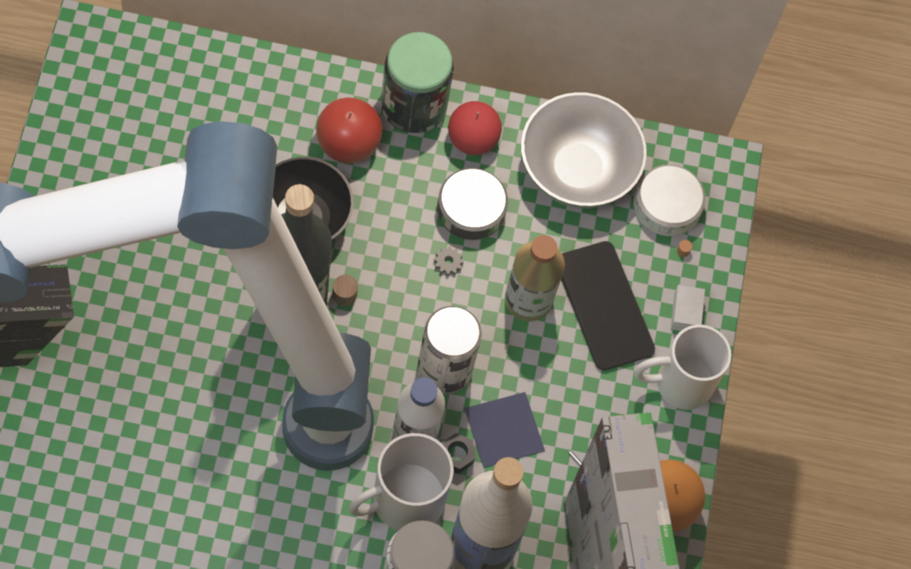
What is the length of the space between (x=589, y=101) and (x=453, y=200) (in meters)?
0.220

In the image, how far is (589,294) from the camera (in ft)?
8.441

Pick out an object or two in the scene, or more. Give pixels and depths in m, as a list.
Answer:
- gear [446,266]: 2.571 m
- nut [464,444]: 2.477 m

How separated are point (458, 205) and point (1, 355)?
0.583 metres

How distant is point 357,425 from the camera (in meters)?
2.338

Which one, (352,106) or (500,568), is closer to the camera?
(500,568)

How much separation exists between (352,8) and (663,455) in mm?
893

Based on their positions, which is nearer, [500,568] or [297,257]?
[297,257]

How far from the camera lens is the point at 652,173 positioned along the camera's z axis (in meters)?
2.614

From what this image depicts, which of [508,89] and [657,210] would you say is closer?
[657,210]

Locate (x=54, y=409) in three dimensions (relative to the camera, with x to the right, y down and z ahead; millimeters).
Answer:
(-467, 145, 2467)

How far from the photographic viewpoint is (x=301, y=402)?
7.555 ft

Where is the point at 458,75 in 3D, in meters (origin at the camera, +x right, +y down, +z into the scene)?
(0.005, -0.312, 3.163)

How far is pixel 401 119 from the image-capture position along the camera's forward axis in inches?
102.99

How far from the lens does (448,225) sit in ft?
8.466

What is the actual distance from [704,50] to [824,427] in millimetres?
668

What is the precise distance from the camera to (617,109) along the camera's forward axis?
263.1 cm

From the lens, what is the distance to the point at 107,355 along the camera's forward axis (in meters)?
2.498
